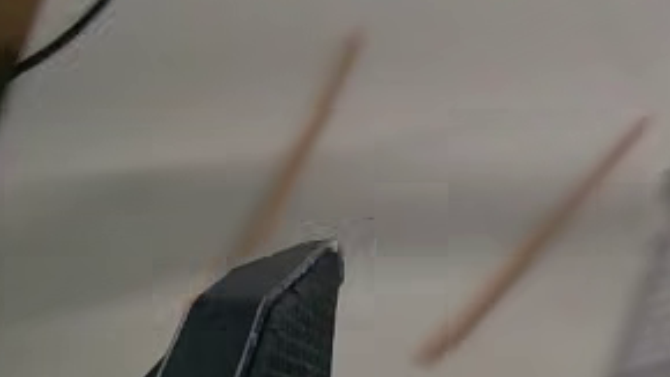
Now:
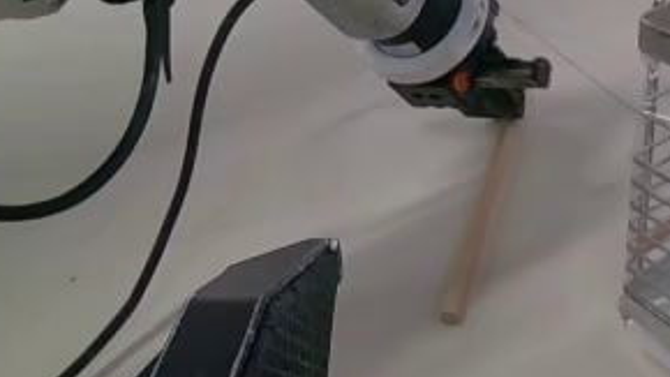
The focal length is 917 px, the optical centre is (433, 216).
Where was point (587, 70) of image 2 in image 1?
out of view
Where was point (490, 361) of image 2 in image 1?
out of view
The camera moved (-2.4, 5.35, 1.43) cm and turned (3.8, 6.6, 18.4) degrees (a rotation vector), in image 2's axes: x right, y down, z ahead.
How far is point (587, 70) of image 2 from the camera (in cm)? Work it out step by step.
In image 1: out of view, so can't triangulate
Estimated depth ≈ 56.1 cm
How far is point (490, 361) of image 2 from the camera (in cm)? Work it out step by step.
In image 1: out of view, so can't triangulate
Estimated depth ≈ 36.7 cm
